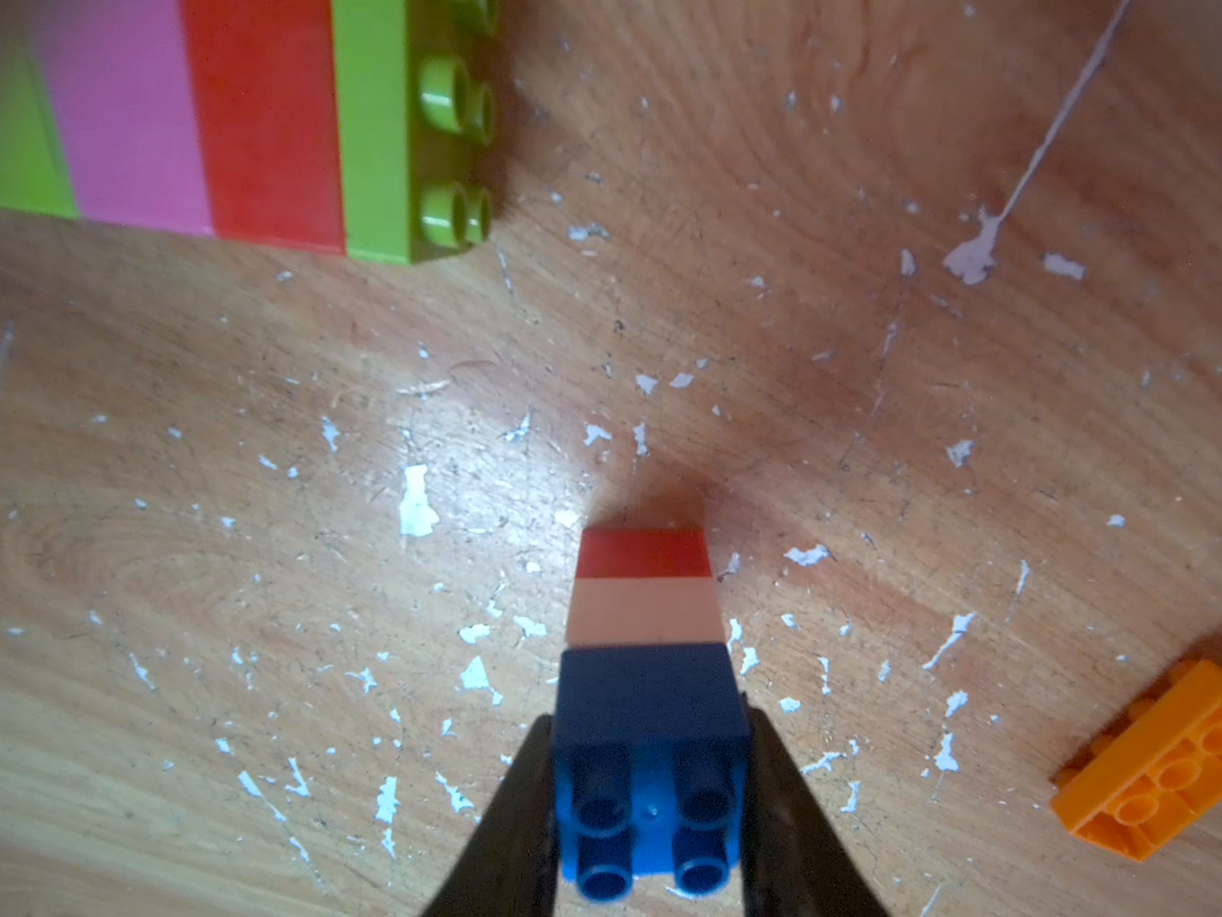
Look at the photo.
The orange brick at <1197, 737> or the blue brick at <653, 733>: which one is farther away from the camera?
the orange brick
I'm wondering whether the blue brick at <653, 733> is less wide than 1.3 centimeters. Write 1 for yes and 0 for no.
0
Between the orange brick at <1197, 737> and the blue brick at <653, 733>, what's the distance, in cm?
18 centimeters
